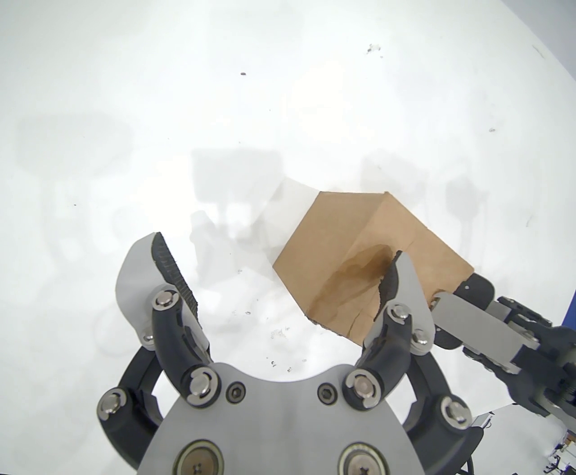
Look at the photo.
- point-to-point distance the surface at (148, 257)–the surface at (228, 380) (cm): 5.8
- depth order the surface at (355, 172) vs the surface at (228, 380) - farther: surface at (355, 172)
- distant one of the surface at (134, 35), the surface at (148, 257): surface at (134, 35)
